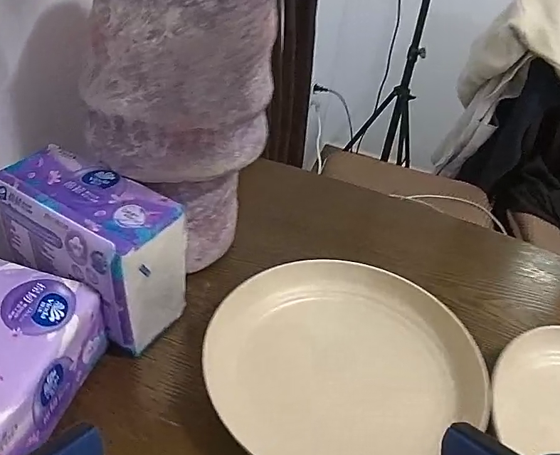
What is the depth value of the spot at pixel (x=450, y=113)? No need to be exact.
Approximately 160 centimetres.

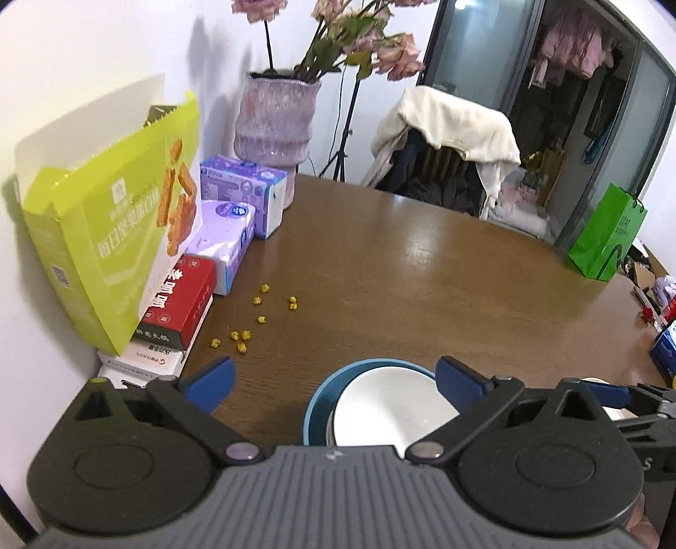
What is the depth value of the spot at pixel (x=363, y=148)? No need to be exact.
Approximately 172 centimetres.

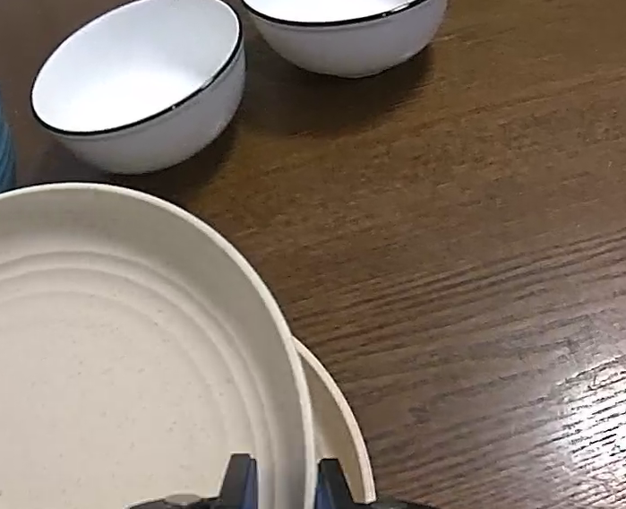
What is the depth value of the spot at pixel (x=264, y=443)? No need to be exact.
Approximately 16 centimetres.

